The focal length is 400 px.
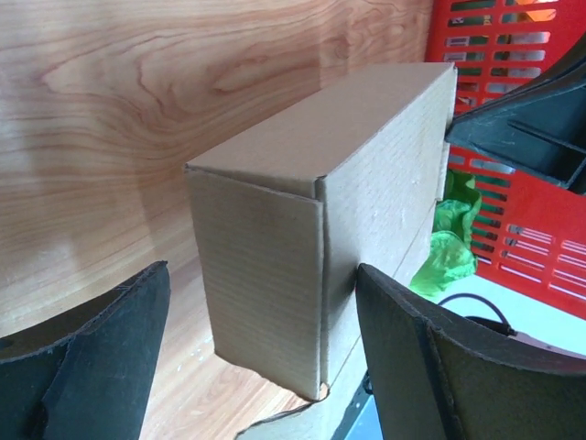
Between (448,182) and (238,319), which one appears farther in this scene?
(448,182)

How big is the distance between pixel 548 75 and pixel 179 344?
0.28m

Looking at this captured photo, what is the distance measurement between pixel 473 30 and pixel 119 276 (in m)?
0.41

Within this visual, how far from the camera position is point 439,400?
8.1cm

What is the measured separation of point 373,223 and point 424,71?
11.8cm

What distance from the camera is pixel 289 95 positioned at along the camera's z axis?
0.25m

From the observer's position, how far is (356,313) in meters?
0.16

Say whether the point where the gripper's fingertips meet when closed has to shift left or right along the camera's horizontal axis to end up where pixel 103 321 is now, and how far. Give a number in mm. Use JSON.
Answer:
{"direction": "left", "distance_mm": 31}

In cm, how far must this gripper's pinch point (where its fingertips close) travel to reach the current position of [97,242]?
7.3

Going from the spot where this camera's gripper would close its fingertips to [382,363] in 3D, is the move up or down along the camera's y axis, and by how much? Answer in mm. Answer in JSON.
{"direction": "down", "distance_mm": 23}

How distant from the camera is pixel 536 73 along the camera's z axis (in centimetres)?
38.4

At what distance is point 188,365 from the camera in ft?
0.76

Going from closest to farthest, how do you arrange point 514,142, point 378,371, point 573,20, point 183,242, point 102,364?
point 102,364
point 378,371
point 183,242
point 514,142
point 573,20

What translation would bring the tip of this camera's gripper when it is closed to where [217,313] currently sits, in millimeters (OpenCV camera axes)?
(-17, 17, 1)

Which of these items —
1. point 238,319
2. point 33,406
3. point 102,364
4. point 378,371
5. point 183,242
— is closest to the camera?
point 33,406

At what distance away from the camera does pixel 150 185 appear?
179mm

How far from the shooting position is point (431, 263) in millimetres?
340

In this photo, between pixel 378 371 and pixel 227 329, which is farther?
pixel 227 329

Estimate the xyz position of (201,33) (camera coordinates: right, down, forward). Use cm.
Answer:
(-4.3, -8.8, 18.4)

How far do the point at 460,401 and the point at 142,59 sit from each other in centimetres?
16.2

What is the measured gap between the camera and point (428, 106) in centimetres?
20.0

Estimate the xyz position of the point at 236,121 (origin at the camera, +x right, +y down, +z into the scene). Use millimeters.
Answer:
(-31, -54, 218)

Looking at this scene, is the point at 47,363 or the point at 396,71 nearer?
the point at 47,363

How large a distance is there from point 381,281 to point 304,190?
0.04m

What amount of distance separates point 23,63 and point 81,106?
2.4 centimetres

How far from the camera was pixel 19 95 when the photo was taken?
12.6 cm

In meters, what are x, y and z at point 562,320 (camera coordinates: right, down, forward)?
(0.497, 0.186, 0.758)
